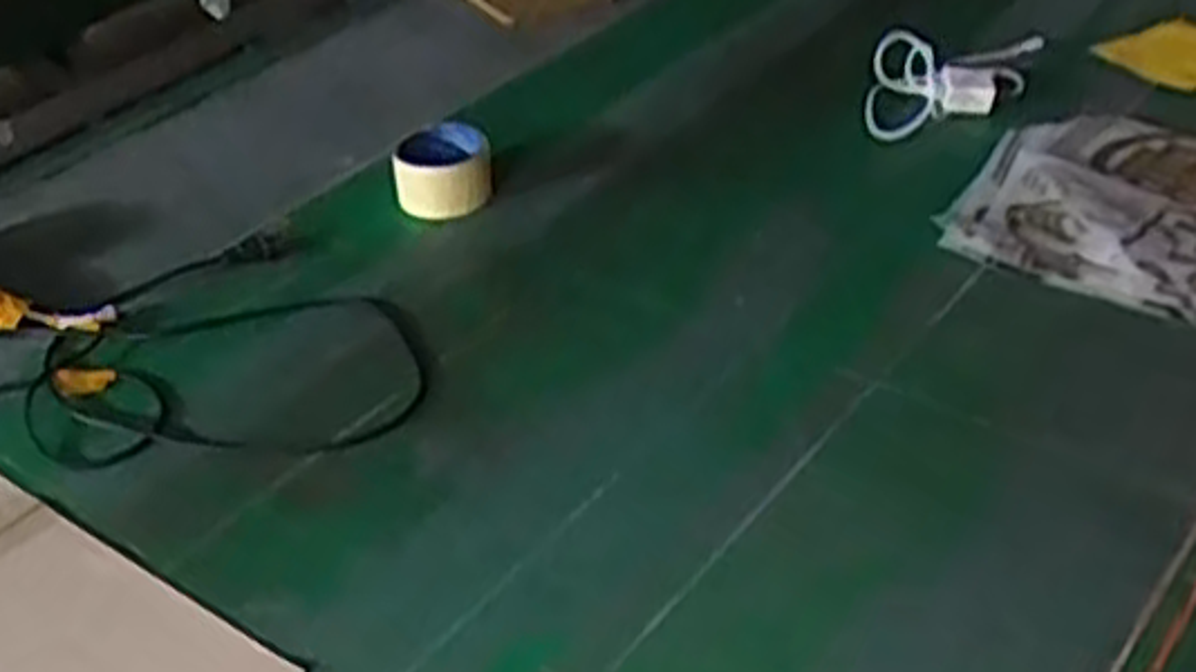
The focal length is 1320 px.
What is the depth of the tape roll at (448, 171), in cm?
116.9
